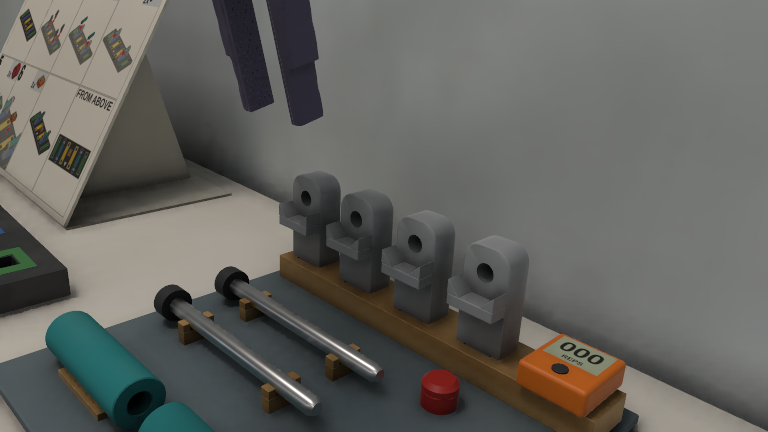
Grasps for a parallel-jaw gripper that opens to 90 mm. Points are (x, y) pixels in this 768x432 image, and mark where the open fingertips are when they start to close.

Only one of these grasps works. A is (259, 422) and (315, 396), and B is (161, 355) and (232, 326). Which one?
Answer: B

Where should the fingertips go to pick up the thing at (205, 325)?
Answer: [[192, 380], [274, 351]]

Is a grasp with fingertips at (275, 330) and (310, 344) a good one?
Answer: No

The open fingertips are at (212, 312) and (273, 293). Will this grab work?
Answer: No

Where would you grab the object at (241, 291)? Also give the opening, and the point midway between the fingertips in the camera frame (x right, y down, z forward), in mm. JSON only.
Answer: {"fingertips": [[250, 343], [313, 320]], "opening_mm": 54, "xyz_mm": [-72, 83, 466]}

